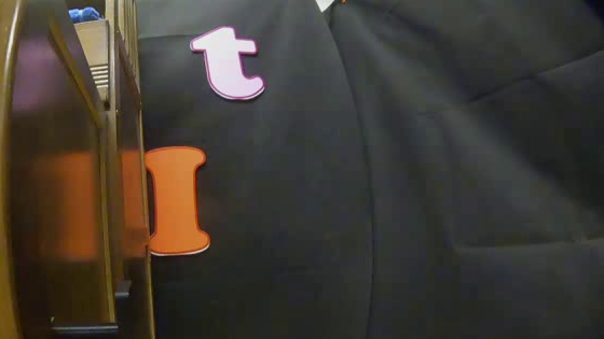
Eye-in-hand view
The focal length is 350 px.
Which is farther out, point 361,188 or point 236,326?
Looks like point 361,188.
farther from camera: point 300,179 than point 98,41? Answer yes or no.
yes
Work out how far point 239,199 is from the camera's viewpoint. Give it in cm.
Somewhere near 92.5 cm.
